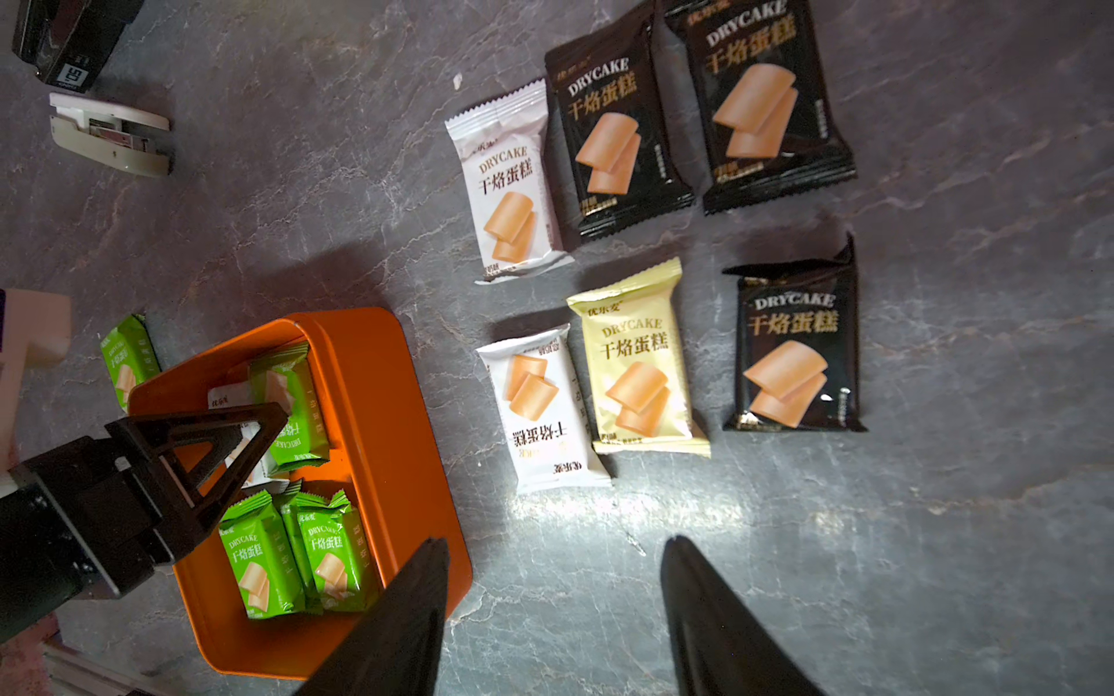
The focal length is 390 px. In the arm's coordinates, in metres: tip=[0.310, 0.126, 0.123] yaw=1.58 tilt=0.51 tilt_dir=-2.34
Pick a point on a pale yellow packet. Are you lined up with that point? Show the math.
Pale yellow packet: pixel (628, 320)
Going straight down, the gripper lands at: (630, 432)
Gap right in the picture ≈ -0.002 m
Gap up in the picture ≈ 0.050 m
Picture right, in the arm's axes = (cos(yaw), sin(yaw)) = (cos(1.58), sin(1.58)) = (-0.009, 1.000)
Picture up, in the arm's axes = (-sin(yaw), cos(yaw)) = (-1.000, -0.009)
Move = gap right × picture right + gap up × picture up = -0.002 × (-0.009, 1.000) + 0.050 × (-1.000, -0.009) = (-0.050, -0.002) m
New position = tip + move = (0.310, 0.126) + (-0.050, -0.002) = (0.260, 0.124) m
Distance to move = √((-0.050)² + (-0.002)²) = 0.050 m
Lined up (within 0.02 m)? 0.050 ≥ 0.02, so no
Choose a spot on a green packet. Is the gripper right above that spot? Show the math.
Green packet: pixel (253, 535)
Going straight down, the gripper lands at: (630, 432)
Gap right in the picture ≈ -0.254 m
Gap up in the picture ≈ -0.096 m
Picture right, in the arm's axes = (cos(yaw), sin(yaw)) = (cos(1.58), sin(1.58)) = (-0.009, 1.000)
Picture up, in the arm's axes = (-sin(yaw), cos(yaw)) = (-1.000, -0.009)
Move = gap right × picture right + gap up × picture up = -0.254 × (-0.009, 1.000) + (-0.096) × (-1.000, -0.009) = (0.098, -0.253) m
New position = tip + move = (0.310, 0.126) + (0.098, -0.253) = (0.408, -0.127) m
Distance to move = √(0.098² + (-0.253)²) = 0.271 m
Lined up (within 0.02 m)? 0.271 ≥ 0.02, so no
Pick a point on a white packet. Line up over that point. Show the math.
White packet: pixel (554, 460)
Going straight down, the gripper lands at: (630, 432)
Gap right in the picture ≈ -0.038 m
Gap up in the picture ≈ -0.020 m
Picture right, in the arm's axes = (cos(yaw), sin(yaw)) = (cos(1.58), sin(1.58)) = (-0.009, 1.000)
Picture up, in the arm's axes = (-sin(yaw), cos(yaw)) = (-1.000, -0.009)
Move = gap right × picture right + gap up × picture up = -0.038 × (-0.009, 1.000) + (-0.020) × (-1.000, -0.009) = (0.020, -0.038) m
New position = tip + move = (0.310, 0.126) + (0.020, -0.038) = (0.330, 0.088) m
Distance to move = √(0.020² + (-0.038)²) = 0.043 m
Already lined up (within 0.02 m)? 0.043 ≥ 0.02, so no
